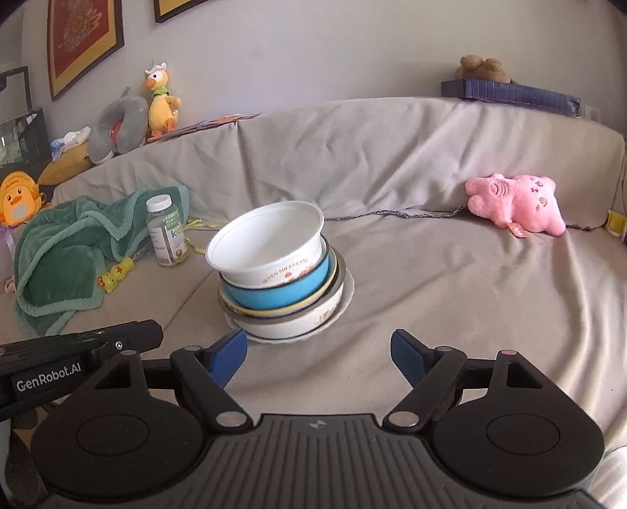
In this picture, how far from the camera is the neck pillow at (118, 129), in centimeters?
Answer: I'd say 83.5 cm.
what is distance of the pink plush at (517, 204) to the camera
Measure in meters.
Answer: Its depth is about 0.512 m.
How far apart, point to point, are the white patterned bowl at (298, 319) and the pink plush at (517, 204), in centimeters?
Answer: Close to 52.4 cm.
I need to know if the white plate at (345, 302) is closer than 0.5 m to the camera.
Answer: yes
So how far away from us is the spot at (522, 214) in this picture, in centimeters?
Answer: Maybe 51.0 cm.
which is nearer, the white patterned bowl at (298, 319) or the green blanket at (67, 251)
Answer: The closer one is the white patterned bowl.
